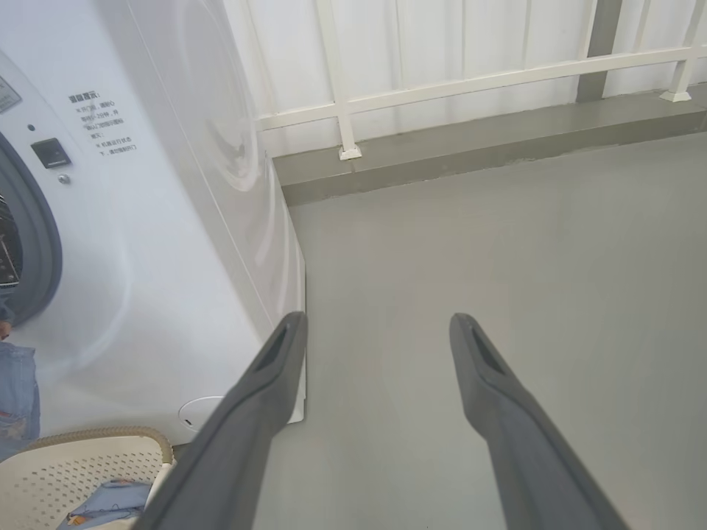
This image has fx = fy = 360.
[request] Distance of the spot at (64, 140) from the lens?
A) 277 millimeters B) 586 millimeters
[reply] A) 277 millimeters
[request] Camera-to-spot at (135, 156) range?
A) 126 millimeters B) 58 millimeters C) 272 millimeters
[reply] C) 272 millimeters
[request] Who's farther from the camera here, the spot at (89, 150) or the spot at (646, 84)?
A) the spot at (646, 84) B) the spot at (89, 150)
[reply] A) the spot at (646, 84)
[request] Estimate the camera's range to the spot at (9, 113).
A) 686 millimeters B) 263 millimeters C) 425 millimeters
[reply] B) 263 millimeters
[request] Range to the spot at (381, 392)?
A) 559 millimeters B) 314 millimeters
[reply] A) 559 millimeters
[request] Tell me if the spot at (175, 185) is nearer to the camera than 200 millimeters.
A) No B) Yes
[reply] A) No
